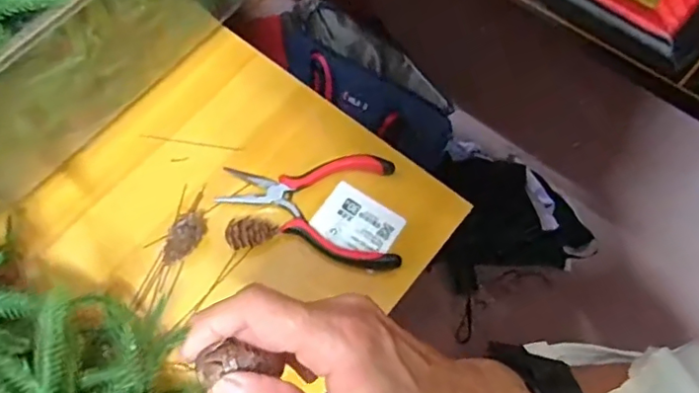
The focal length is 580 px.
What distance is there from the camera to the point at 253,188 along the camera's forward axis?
44.2 cm

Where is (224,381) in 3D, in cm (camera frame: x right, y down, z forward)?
(-5.2, 7.7, 24.2)

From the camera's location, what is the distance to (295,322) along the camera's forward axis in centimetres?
24.0

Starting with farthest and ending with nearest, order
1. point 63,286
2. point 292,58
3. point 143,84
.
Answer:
point 292,58, point 143,84, point 63,286

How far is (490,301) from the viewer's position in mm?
937

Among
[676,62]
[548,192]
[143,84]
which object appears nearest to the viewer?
[676,62]

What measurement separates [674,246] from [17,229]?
99.5 cm

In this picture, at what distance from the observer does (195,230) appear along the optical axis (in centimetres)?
41.2

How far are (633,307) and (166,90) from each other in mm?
864

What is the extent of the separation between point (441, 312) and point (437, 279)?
5.1 centimetres

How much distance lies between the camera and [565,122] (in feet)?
3.40

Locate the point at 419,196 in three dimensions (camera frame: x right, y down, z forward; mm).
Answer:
(53, 0, 441)

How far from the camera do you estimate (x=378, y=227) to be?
433 millimetres

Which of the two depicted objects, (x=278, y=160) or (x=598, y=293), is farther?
(x=598, y=293)

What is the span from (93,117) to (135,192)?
0.227 ft

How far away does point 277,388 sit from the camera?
0.24 m

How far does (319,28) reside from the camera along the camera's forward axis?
2.968ft

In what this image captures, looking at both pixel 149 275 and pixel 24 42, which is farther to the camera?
pixel 149 275

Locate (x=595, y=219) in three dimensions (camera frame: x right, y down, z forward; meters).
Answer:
(0.415, 0.039, 0.980)

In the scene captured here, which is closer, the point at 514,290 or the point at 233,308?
the point at 233,308

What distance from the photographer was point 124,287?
0.41m

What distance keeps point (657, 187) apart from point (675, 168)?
0.176 feet

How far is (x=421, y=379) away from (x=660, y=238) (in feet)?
3.02
